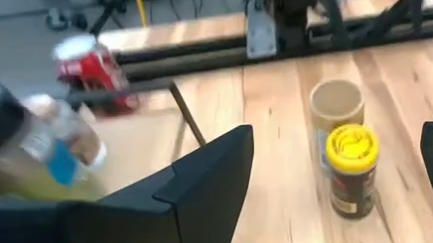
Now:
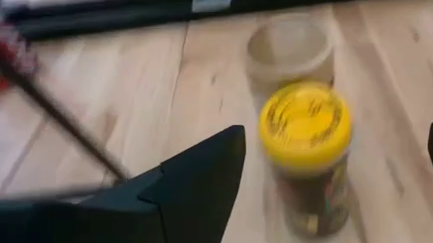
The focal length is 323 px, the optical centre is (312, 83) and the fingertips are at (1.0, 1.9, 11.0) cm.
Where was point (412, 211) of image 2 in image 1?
[415, 202]
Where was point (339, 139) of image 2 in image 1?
[371, 157]
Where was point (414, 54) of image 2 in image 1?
[415, 91]
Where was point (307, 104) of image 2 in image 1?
[354, 137]
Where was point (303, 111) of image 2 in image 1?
[352, 141]
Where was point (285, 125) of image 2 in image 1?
[342, 149]
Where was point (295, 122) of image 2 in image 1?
[347, 147]
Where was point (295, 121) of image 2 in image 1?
[346, 146]
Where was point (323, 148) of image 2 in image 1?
[362, 162]
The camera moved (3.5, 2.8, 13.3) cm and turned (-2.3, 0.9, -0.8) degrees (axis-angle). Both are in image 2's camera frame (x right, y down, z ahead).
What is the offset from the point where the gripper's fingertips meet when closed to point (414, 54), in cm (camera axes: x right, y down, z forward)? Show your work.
In image 1: (415, 91)
Lens distortion: small, but there's too little parallax to triangulate reliably
Estimated depth ≈ 35.4 cm
Right of the camera = (x - centre x) · depth / focal length = (414 - 312) · 35.4 / 323 = 11.2 cm
Down from the camera = (y - centre y) · depth / focal length = (54 - 83) · 35.4 / 323 = -3.2 cm
From the fingertips = (right, down, depth) - fingertips = (11.2, -3.2, 35.4) - (1.0, 1.9, 11.0) = (10.2, -5.1, 24.4) cm
Is that point where the fingertips would close? no
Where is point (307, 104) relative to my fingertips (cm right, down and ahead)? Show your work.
In image 1: (354, 137)
Lens distortion: small
With the camera's turn undone = (354, 137) rotated by (2.3, -0.9, 0.8) degrees = (348, 124)
Disparity in x = 348 - 307 = 41 px
Pixels from centre = 348 - 312 = 36 px
Depth = (focal length · move right - pixels from centre · move ahead) / disparity = (323 · 3.5 - 36 · 13.3) / 41 = (1130.5 - 478.8) / 41 = 651.7 / 41 = 15.9 cm
Right of the camera = (x - centre x) · depth / focal length = (307 - 312) · 15.9 / 323 = -0.2 cm
Down from the camera = (y - centre y) · depth / focal length = (104 - 83) · 15.9 / 323 = 1.0 cm
From the fingertips = (right, down, depth) - fingertips = (-0.2, 1.0, 15.9) - (1.0, 1.9, 11.0) = (-1.2, -0.9, 4.9) cm
Is that point where the fingertips would close? no
